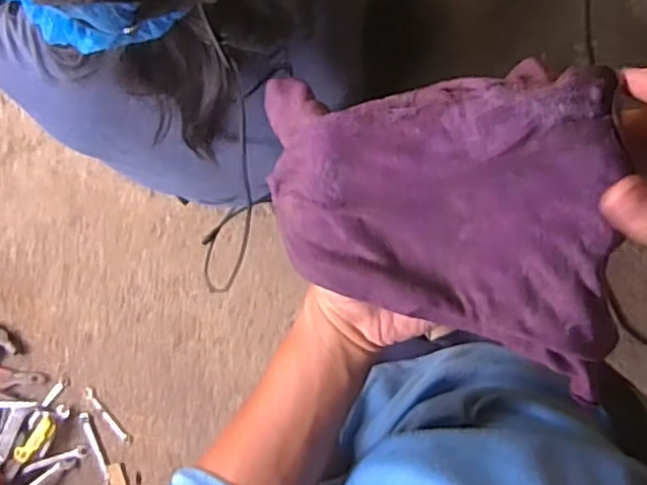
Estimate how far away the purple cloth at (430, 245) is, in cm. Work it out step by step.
Opposite edges: (271, 174), (629, 172)
Real span parallel to the image plane ≈ 17.7 cm
Span in the image = √((629 - 271)² + (174 - 172)²) = 358 px
Focal length ≈ 680 px
Distance from the camera = focal length × real span / span in the image = 680 × 17.7 / 358 = 33.6 cm
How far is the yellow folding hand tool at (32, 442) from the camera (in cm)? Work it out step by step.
Opposite edges: (52, 417), (17, 463)
Real span parallel to the image plane ≈ 12.0 cm
Span in the image = √((52 - 17)² + (463 - 417)²) = 58 px
Distance from the camera = focal length × real span / span in the image = 680 × 12.0 / 58 = 140.7 cm
